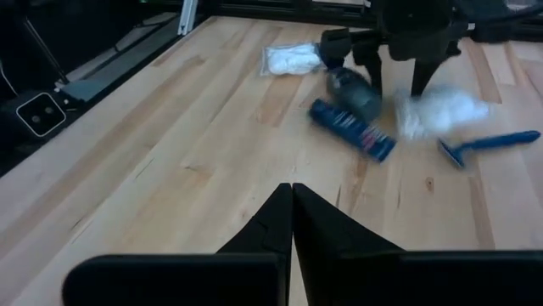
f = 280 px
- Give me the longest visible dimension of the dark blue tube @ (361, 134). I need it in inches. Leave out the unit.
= 4.2
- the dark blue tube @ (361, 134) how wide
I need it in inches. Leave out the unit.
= 1.1
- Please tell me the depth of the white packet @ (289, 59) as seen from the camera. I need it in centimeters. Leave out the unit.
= 42.2
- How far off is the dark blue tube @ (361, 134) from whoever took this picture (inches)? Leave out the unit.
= 12.1
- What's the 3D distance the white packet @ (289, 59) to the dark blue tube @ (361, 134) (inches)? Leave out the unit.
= 7.1
